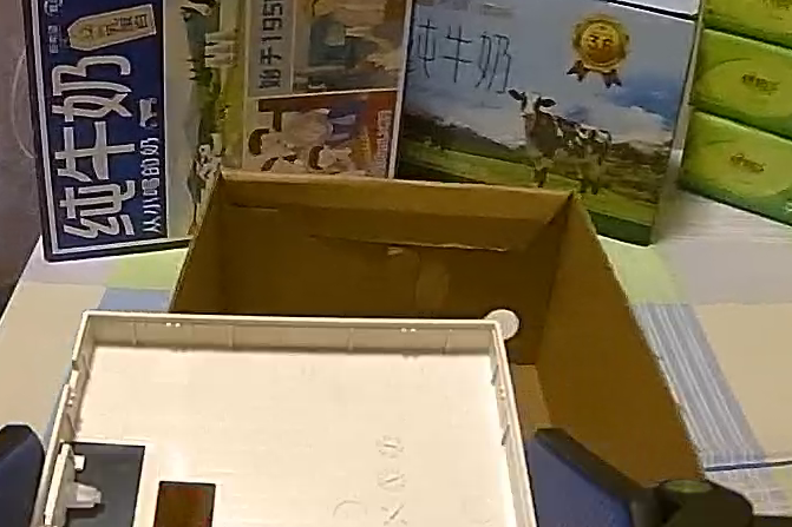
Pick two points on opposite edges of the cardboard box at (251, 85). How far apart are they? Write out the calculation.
True span ≈ 27.0 cm
Edge pixels: (31, 100), (403, 76)
Span in pixels = √((403 − 31)² + (100 − 76)²) = 373 px
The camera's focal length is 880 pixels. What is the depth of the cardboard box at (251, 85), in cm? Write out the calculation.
Depth = focal length × true span / span in pixels = 880 × 27.0 / 373 = 63.7 cm
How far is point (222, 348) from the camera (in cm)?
17.1
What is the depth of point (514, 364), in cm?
55.4
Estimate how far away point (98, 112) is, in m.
0.594
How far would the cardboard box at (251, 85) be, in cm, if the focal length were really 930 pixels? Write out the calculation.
Depth = focal length × true span / span in pixels = 930 × 27.0 / 373 = 67.3 cm
